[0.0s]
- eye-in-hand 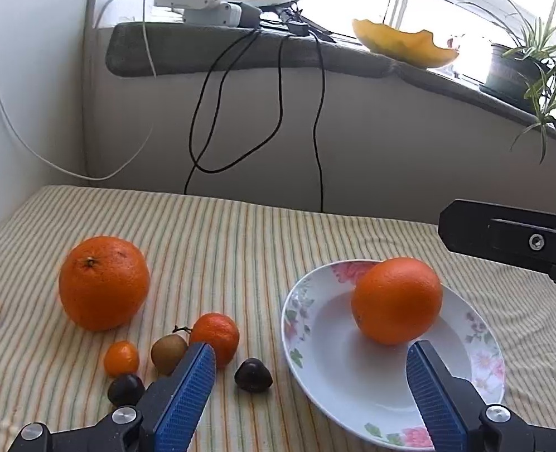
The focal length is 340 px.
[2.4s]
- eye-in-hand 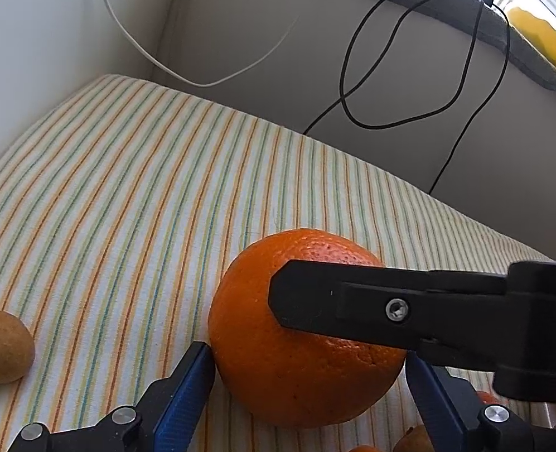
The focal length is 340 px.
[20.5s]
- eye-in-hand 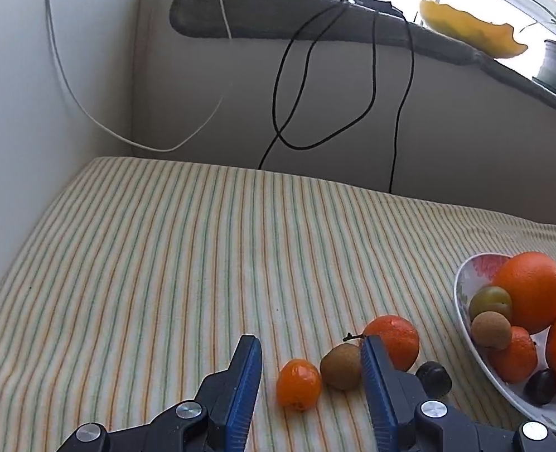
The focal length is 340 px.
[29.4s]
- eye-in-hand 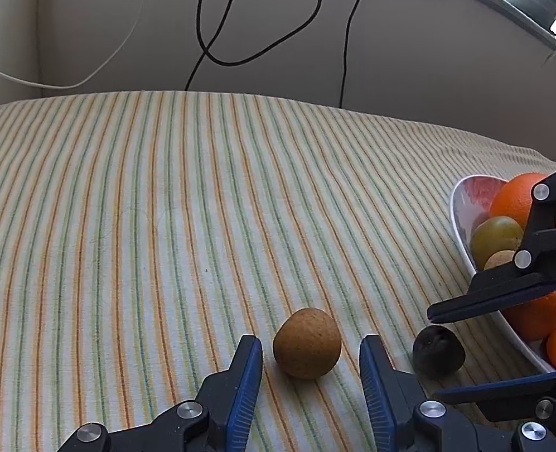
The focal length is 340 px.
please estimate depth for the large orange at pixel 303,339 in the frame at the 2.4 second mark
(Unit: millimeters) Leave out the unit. 93
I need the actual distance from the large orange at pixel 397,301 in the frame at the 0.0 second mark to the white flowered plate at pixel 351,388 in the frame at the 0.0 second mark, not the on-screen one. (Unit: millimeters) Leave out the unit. 69
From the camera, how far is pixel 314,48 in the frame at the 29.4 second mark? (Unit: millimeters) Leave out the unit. 386
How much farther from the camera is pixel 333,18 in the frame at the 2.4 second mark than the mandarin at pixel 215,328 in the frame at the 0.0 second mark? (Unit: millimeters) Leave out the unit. 99
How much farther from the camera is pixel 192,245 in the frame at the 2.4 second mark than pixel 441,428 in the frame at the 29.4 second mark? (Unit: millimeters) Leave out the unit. 96
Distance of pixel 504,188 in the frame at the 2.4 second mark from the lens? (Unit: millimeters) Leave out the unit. 436
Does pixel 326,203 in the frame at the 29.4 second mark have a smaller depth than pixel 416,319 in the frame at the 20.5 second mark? Yes
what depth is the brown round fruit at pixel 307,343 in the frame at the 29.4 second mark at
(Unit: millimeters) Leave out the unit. 114
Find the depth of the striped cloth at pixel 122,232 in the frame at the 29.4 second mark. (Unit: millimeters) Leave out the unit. 154
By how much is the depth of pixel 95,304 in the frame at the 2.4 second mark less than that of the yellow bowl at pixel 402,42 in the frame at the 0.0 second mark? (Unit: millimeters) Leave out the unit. 324
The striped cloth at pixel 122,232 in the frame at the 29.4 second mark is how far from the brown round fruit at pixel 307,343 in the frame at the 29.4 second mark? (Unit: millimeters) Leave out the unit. 101
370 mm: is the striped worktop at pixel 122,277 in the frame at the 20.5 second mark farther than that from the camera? No
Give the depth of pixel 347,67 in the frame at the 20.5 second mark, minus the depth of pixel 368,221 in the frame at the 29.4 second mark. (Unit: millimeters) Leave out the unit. 216
